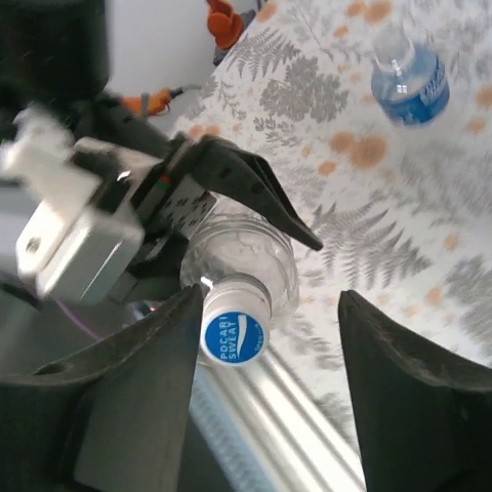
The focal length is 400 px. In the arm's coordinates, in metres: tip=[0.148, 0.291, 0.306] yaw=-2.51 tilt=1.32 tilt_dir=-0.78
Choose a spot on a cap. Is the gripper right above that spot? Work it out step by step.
Cap: at (235, 330)
Spot straight below the gripper: (430, 371)
Gap right in the picture ~ -0.024 m
Gap up in the picture ~ -0.009 m (as if seen from straight overhead; perspective puts the point's pixel above the landing spot)
Picture right, in the arm's axes = (cos(yaw), sin(yaw)) = (cos(-2.51), sin(-2.51)) = (-0.807, -0.590)
Picture up, in the arm's axes = (-sin(yaw), cos(yaw)) = (0.590, -0.807)
Move = gap right * picture right + gap up * picture up = -0.024 * (-0.807, -0.590) + (-0.009) * (0.590, -0.807) = (0.014, 0.021) m
Goal = tip + move = (0.148, 0.291) + (0.014, 0.021) = (0.162, 0.312) m
Length of the move = sqrt(0.014**2 + 0.021**2) = 0.025 m
Lined up (within 0.02 m)? 0.025 >= 0.02, so no
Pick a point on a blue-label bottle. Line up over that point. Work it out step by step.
Blue-label bottle: at (410, 84)
Spot straight below the gripper: (430, 371)
Gap right in the picture ~ 0.041 m (as if seen from straight overhead; perspective puts the point's pixel left of the landing spot)
Gap up in the picture ~ 0.225 m
Picture right, in the arm's axes = (cos(yaw), sin(yaw)) = (cos(-2.51), sin(-2.51)) = (-0.807, -0.590)
Picture up, in the arm's axes = (-sin(yaw), cos(yaw)) = (0.590, -0.807)
Move = gap right * picture right + gap up * picture up = 0.041 * (-0.807, -0.590) + 0.225 * (0.590, -0.807) = (0.100, -0.206) m
Goal = tip + move = (0.148, 0.291) + (0.100, -0.206) = (0.248, 0.085) m
Length of the move = sqrt(0.100**2 + (-0.206)**2) = 0.229 m
Lined up before the move (within 0.02 m)? 0.229 >= 0.02, so no
